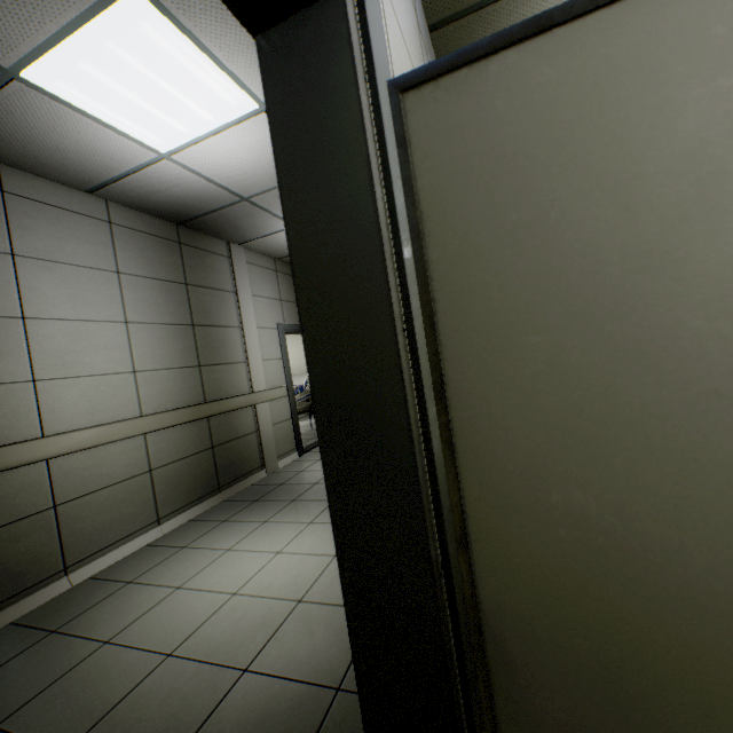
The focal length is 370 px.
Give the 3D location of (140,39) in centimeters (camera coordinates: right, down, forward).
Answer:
(-123, -177, 199)

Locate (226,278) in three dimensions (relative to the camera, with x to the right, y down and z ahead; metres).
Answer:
(-1.90, -1.19, 4.96)

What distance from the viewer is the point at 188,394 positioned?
4.12 meters

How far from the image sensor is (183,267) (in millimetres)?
4309

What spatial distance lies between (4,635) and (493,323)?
11.6 feet

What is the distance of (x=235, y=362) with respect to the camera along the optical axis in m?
4.90

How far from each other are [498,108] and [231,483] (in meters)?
4.71

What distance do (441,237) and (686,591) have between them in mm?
813

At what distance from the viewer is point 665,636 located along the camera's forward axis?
685 millimetres

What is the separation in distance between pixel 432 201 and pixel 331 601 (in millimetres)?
2265

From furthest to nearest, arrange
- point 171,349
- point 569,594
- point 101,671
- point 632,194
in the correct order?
point 171,349
point 101,671
point 569,594
point 632,194

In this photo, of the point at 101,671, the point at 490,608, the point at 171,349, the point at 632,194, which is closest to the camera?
the point at 632,194

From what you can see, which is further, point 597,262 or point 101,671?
point 101,671

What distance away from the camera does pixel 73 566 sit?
2885mm

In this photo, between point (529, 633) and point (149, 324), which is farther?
point (149, 324)

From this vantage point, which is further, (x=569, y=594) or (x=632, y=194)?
(x=569, y=594)

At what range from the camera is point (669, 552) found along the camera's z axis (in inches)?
26.5

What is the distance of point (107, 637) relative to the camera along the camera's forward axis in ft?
7.12

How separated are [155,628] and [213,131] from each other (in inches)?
135

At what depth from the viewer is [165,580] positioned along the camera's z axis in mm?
2725

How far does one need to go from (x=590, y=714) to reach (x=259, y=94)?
3325 millimetres

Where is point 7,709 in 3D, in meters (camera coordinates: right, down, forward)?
(-1.72, 1.64, 1.75)

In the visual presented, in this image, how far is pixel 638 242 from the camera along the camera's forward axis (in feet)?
2.16
